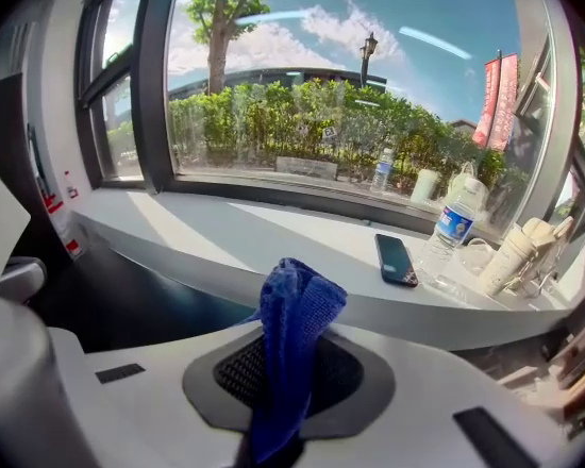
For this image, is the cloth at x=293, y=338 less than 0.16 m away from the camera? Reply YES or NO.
YES.

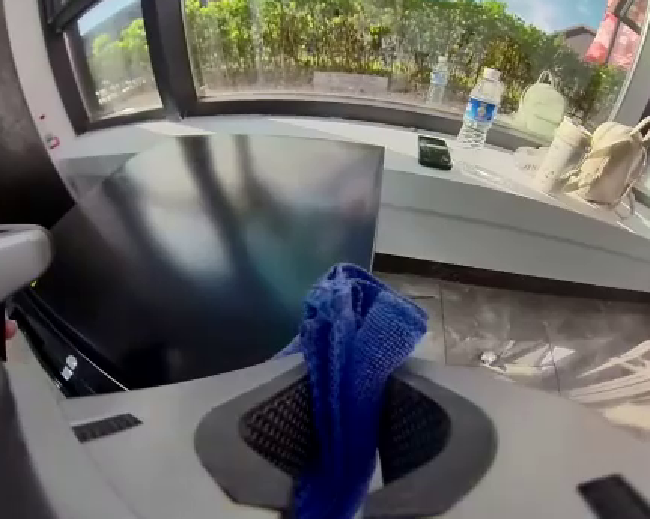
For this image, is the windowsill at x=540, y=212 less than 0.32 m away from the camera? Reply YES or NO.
NO.

